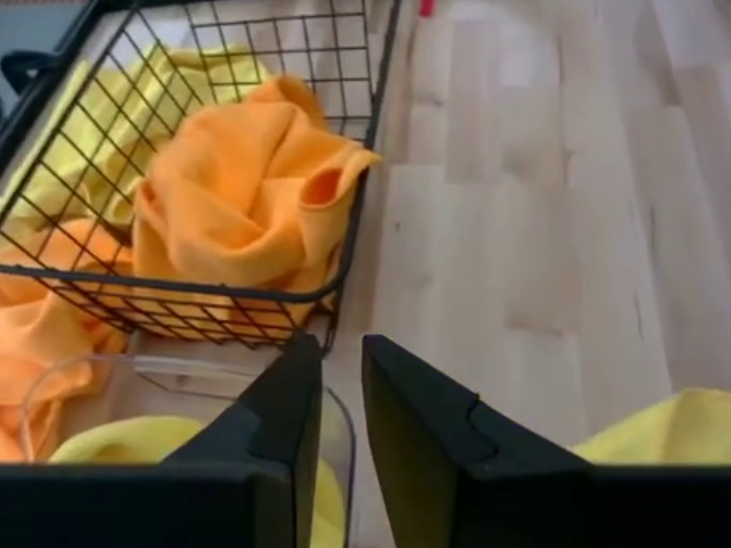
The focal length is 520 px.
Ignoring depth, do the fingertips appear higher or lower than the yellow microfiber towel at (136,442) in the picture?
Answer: higher
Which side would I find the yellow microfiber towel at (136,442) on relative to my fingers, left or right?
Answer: left
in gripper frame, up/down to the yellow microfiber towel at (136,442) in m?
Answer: down: 0.107 m
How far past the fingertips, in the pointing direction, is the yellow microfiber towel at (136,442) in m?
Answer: approx. 0.105 m
